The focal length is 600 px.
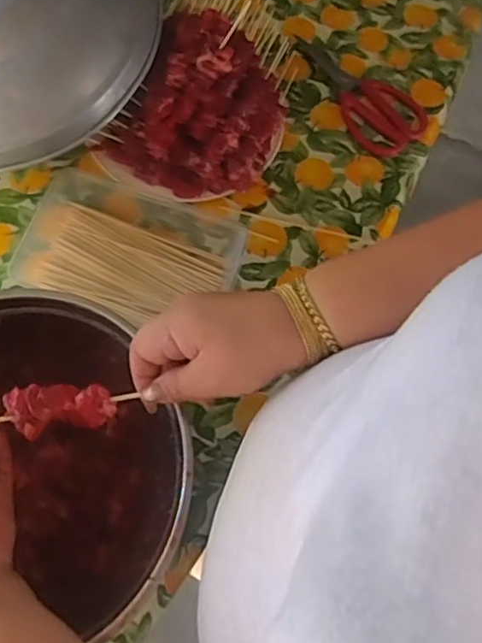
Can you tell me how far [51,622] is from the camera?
0.389 meters

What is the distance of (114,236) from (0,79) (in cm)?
21.4

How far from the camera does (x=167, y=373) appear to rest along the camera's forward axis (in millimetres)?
435

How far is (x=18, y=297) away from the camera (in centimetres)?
50.9

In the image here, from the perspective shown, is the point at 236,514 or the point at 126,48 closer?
the point at 236,514

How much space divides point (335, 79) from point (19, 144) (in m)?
0.446

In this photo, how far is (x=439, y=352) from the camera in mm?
256

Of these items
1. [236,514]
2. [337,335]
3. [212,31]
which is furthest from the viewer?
[212,31]

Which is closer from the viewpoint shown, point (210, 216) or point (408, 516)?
point (408, 516)

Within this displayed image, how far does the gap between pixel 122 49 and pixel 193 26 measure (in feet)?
0.332

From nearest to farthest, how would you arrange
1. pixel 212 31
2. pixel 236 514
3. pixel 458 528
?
pixel 458 528, pixel 236 514, pixel 212 31

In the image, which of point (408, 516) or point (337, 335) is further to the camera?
point (337, 335)

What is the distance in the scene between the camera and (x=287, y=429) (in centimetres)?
37.0

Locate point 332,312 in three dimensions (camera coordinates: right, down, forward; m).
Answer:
(0.057, -0.009, 0.405)

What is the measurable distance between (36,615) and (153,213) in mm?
444

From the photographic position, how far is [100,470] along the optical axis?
1.908 feet

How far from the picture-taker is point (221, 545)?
0.368 m

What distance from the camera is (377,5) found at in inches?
34.24

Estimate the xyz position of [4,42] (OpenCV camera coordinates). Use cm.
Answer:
(-23.9, -28.3, 55.1)

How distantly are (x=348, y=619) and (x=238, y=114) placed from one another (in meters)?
0.586

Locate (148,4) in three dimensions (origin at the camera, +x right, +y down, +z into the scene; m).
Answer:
(-0.099, -0.346, 0.605)

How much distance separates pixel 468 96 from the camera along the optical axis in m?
1.805

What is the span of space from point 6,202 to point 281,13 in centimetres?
49.5
